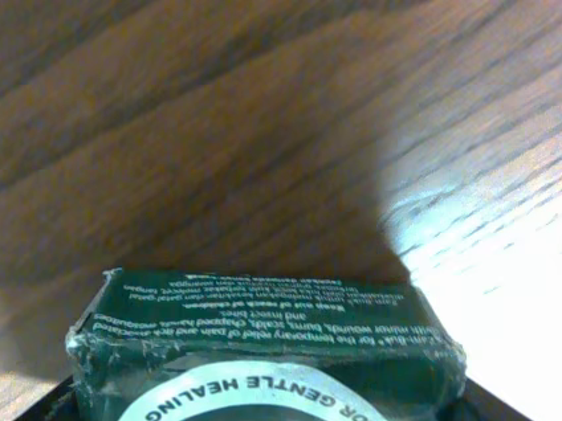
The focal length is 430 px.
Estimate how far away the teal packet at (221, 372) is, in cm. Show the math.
Physical size ≈ 6.0 cm
Edge pixels: (73, 372), (463, 372)
Size in the image = 463 − 73 = 390 px
Distance = focal length × physical size ÷ size in the image = 430 × 6.0 ÷ 390 = 6.6 cm
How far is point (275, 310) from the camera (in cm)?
7.5
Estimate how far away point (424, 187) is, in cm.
8.3
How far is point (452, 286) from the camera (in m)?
0.091
